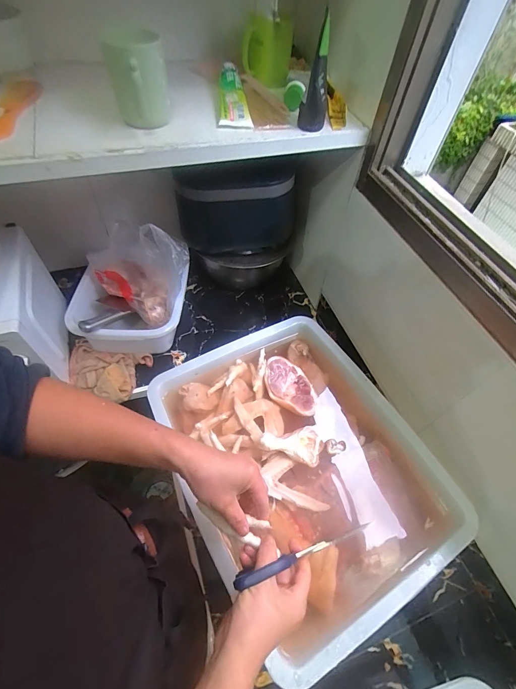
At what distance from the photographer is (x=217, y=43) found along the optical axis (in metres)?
0.492

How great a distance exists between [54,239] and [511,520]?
105.8 centimetres

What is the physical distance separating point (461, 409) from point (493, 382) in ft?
0.241

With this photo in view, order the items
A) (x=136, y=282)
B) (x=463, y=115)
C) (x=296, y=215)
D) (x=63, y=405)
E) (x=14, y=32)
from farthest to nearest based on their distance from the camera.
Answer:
(x=463, y=115), (x=136, y=282), (x=296, y=215), (x=14, y=32), (x=63, y=405)

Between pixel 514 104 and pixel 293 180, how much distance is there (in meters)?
2.325

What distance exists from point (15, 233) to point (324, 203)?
1.965 ft

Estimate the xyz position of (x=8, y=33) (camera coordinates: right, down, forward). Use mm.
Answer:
(-295, -368, 404)

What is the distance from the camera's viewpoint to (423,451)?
57.6cm

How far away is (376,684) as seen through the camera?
19.69 inches

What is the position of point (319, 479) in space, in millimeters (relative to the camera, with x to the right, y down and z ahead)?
(109, 241, 586)

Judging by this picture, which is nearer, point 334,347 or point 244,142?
point 244,142

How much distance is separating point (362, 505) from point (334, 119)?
2.038 ft

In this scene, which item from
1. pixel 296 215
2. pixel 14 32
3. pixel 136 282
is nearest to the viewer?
pixel 14 32

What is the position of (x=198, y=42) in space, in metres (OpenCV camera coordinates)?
(-0.083, -0.419, 0.469)

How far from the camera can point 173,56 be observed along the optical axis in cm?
47.3

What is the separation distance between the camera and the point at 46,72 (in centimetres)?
48.1

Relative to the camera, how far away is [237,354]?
2.252ft

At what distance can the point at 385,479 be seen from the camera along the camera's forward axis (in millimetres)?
593

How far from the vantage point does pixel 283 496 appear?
54.9 centimetres

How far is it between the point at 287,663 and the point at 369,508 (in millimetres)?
241

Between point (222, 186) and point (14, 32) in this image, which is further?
point (222, 186)

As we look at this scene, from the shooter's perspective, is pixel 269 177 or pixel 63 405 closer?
pixel 63 405

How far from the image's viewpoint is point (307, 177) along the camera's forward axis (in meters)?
0.621
